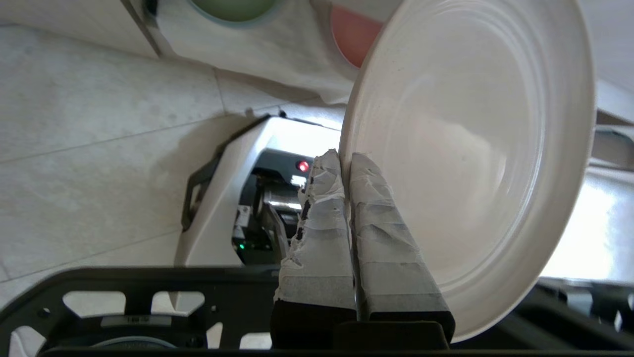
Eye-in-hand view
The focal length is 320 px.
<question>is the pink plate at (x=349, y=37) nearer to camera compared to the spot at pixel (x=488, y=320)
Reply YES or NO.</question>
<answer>NO.</answer>
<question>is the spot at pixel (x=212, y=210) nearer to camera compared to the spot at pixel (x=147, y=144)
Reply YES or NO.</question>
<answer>YES.</answer>
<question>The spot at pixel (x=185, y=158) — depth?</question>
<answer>Around 101.8cm.</answer>
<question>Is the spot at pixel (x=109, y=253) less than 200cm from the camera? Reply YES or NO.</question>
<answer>YES.</answer>
